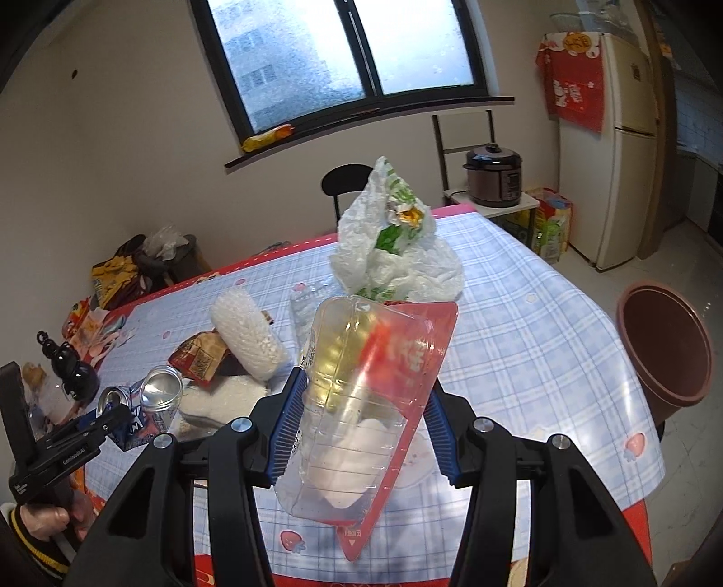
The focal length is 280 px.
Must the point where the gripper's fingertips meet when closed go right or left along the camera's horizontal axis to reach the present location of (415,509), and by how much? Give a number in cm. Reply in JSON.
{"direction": "right", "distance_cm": 5.1}

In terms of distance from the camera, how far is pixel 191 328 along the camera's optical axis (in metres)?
0.523

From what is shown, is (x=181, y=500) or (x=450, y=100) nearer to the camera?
(x=181, y=500)

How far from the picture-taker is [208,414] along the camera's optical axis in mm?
313

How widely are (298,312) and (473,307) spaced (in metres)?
0.267

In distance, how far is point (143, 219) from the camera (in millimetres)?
1177

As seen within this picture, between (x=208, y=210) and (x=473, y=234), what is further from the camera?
(x=208, y=210)

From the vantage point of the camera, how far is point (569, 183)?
1213mm

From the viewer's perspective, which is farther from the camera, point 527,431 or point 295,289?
point 295,289

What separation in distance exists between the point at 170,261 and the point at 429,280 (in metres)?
1.212

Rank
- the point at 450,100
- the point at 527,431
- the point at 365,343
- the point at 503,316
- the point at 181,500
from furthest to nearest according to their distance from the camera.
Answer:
1. the point at 450,100
2. the point at 503,316
3. the point at 527,431
4. the point at 365,343
5. the point at 181,500

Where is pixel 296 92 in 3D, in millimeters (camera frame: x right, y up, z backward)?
(-321, 1048, -1086)

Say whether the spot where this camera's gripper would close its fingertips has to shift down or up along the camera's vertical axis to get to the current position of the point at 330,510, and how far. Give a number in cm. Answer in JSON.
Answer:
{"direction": "down", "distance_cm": 5.7}

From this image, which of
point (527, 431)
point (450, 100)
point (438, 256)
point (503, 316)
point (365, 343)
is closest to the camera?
point (365, 343)

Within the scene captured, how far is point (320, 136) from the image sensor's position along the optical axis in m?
1.153

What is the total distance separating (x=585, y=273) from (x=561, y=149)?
762 mm

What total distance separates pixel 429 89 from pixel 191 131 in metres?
1.266

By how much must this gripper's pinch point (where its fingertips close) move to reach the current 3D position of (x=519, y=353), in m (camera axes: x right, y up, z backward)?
(0.192, -0.028, -0.162)

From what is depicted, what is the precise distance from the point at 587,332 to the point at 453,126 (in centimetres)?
136.5

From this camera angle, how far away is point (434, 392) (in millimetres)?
100

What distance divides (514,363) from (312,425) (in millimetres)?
274

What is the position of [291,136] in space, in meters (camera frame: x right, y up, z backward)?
(-0.324, 0.775, -1.120)

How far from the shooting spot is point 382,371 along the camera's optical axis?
0.104m

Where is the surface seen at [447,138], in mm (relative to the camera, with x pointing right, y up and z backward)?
(463, 853, -1239)

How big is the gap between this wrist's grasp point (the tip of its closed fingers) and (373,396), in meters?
0.027

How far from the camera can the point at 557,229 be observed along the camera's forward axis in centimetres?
123.4

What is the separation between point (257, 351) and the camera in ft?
1.064
